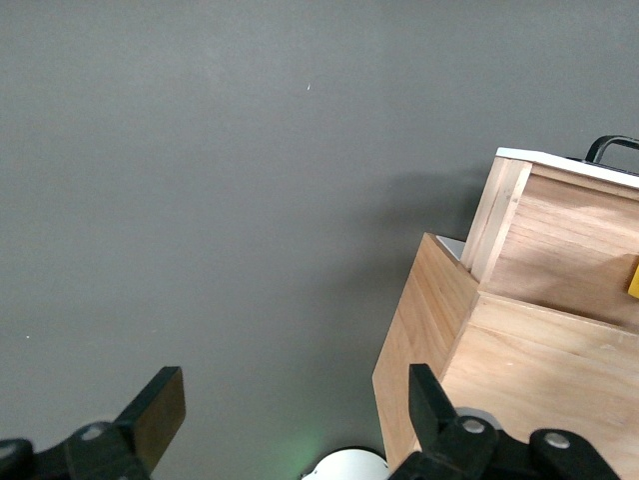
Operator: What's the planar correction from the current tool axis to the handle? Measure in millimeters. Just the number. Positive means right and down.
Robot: [+269, -131]
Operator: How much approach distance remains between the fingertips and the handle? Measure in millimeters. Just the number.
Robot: 212
